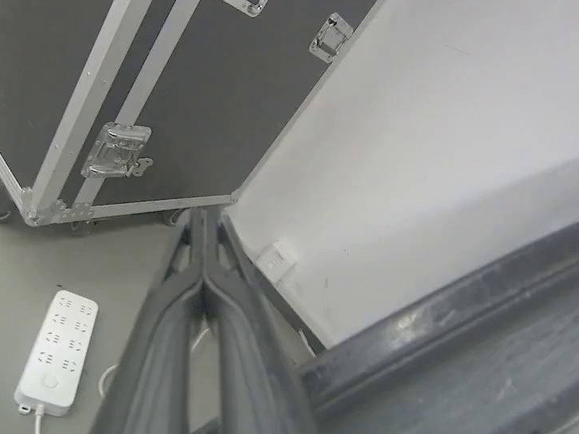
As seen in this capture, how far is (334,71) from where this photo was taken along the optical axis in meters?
1.269

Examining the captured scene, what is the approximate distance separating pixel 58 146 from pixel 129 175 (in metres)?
0.208

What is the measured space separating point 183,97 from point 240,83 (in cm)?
18.0

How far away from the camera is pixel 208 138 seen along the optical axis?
1006 millimetres

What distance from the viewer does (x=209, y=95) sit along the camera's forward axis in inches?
35.10

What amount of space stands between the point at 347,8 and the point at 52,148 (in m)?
0.837

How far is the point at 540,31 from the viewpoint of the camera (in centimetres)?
104.3

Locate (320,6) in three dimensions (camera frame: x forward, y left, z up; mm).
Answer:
(974, -78, 522)

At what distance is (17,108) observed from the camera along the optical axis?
29.01 inches

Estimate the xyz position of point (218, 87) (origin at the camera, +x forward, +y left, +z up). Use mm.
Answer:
(894, 165, 302)

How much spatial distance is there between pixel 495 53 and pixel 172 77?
0.845m

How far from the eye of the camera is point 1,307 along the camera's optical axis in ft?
2.287

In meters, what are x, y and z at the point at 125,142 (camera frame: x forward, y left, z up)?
(0.790, 0.348, 0.159)

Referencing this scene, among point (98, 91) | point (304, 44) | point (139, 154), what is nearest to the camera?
point (98, 91)

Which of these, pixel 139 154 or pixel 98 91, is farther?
pixel 139 154

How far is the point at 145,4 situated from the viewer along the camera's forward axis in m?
0.602

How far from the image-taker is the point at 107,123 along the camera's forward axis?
72.1 centimetres

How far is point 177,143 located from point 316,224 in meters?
0.477

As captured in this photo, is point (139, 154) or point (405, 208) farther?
point (405, 208)

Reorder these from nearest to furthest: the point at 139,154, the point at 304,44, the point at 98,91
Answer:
1. the point at 98,91
2. the point at 139,154
3. the point at 304,44

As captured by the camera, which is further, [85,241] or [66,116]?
[85,241]

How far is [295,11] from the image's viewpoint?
0.915 m

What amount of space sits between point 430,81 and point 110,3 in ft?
2.871
